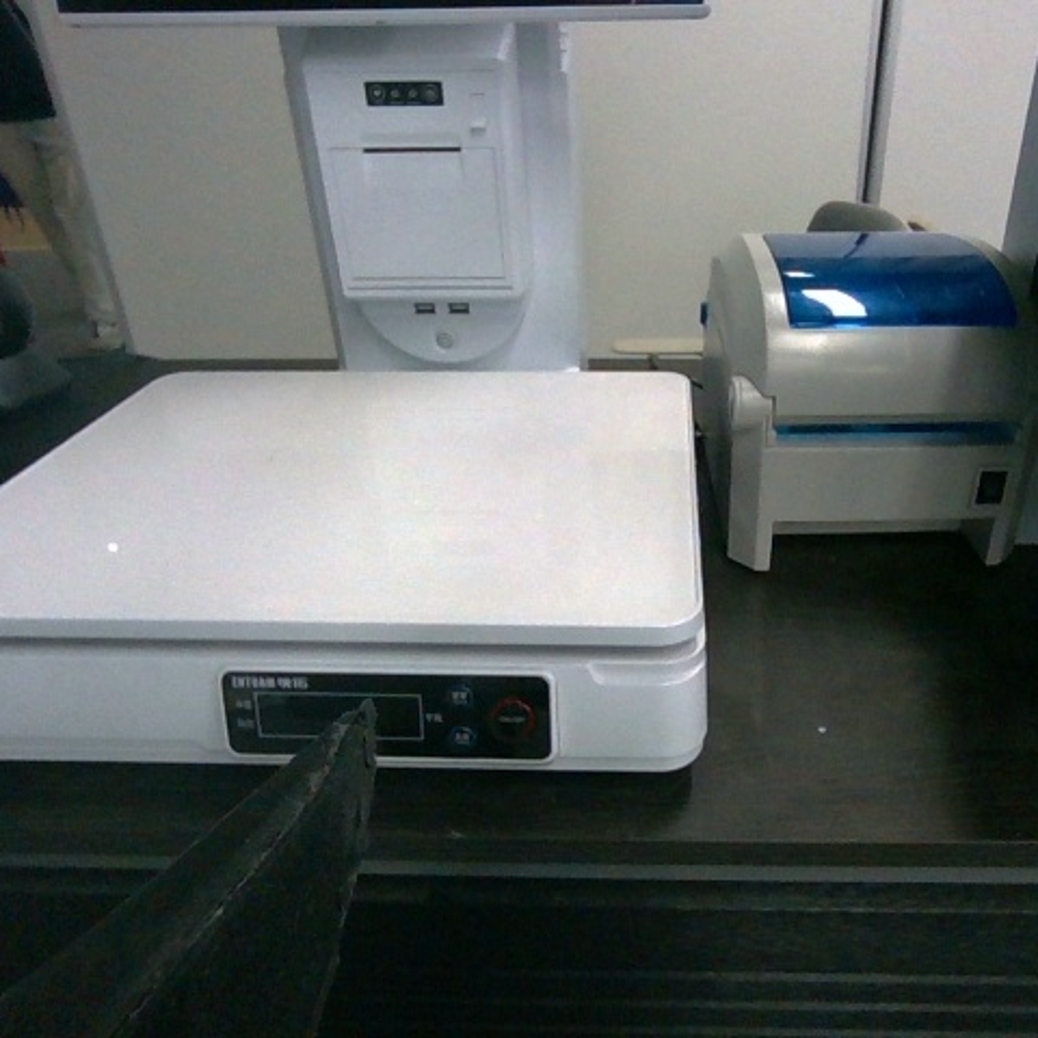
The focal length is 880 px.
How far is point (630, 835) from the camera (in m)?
0.36
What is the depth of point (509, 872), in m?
0.36
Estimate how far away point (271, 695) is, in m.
0.35
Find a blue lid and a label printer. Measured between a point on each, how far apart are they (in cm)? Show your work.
Blue lid: pixel (872, 280), depth: about 48.4 cm
Label printer: pixel (872, 366), depth: about 46.8 cm
Gap in the image plane: about 5.2 cm
Depth gap = 48.4 - 46.8 = 1.6 cm
Total distance = sqrt(gap in the image plane^2 + depth gap^2) = sqrt(5.2^2 + 1.6^2) = 5.4 cm
